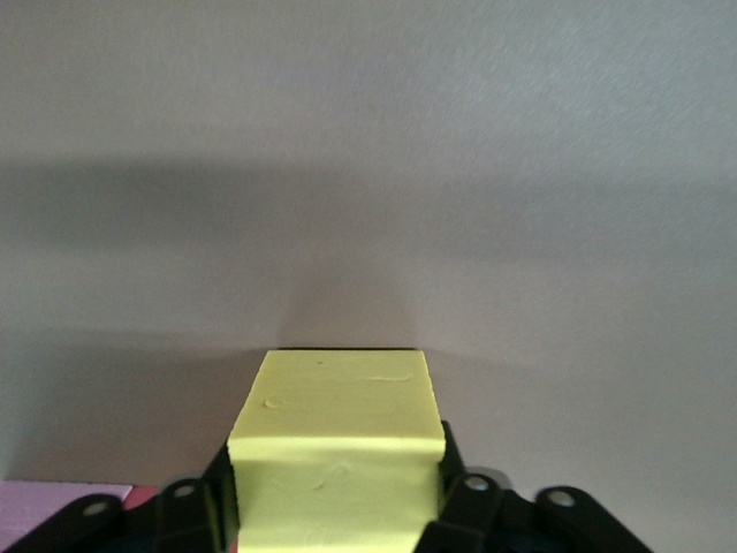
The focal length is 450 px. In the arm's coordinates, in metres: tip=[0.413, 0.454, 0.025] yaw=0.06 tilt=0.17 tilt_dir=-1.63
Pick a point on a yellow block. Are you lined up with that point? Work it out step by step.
Yellow block: at (336, 442)
Going straight down, the gripper lands at: (342, 440)
Offset right in the picture ≈ 0.002 m
Offset up in the picture ≈ 0.027 m
Picture right, in the arm's axes = (cos(yaw), sin(yaw)) = (cos(0.06), sin(0.06)) = (0.998, 0.060)
Picture up, in the arm's axes = (-sin(yaw), cos(yaw)) = (-0.060, 0.998)
Move = offset right · picture right + offset up · picture up = 0.002 · (0.998, 0.060) + 0.027 · (-0.060, 0.998) = (0.000, 0.027) m
Target = tip + move = (0.413, 0.454) + (0.000, 0.027) = (0.413, 0.481) m
Length of the move = √(0.000² + 0.027²) = 0.027 m
Lined up (within 0.02 m)? 0.027 ≥ 0.02, so no
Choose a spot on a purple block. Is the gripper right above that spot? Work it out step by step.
Purple block: at (29, 504)
Going straight down, the gripper lands at: (342, 440)
Offset right in the picture ≈ -0.149 m
Offset up in the picture ≈ -0.054 m
Picture right, in the arm's axes = (cos(yaw), sin(yaw)) = (cos(0.06), sin(0.06)) = (0.998, 0.060)
Picture up, in the arm's axes = (-sin(yaw), cos(yaw)) = (-0.060, 0.998)
Move = offset right · picture right + offset up · picture up = -0.149 · (0.998, 0.060) + (-0.054) · (-0.060, 0.998) = (-0.145, -0.063) m
Target = tip + move = (0.413, 0.454) + (-0.145, -0.063) = (0.268, 0.391) m
Length of the move = √((-0.145)² + (-0.063)²) = 0.158 m
Lined up (within 0.02 m)? 0.158 ≥ 0.02, so no
